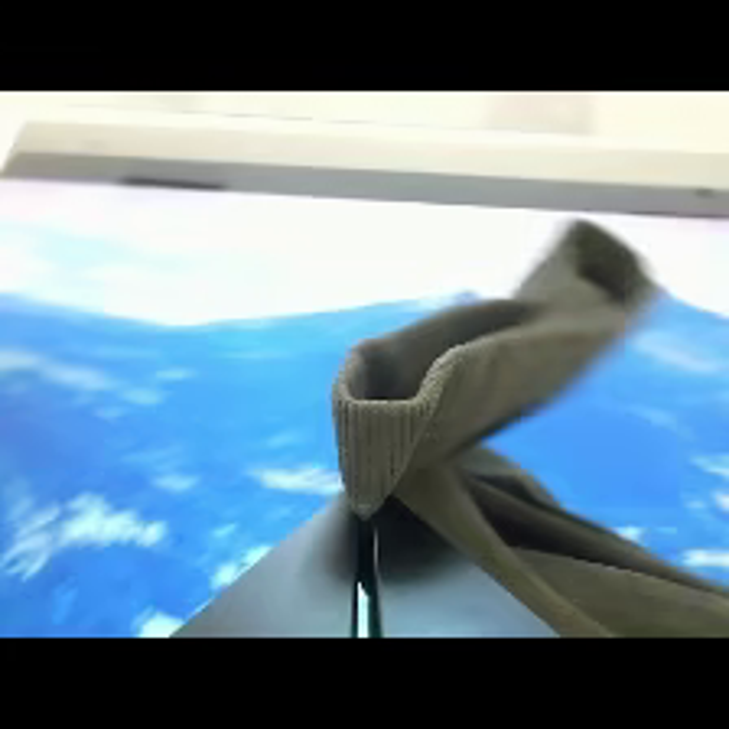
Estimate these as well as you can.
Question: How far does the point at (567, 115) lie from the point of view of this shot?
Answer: 79.1 cm

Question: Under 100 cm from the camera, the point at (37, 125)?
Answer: yes

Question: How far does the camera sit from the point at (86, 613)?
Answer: 52.9 cm

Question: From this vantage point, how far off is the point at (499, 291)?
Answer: 66.6 cm

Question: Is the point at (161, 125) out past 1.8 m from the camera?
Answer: no

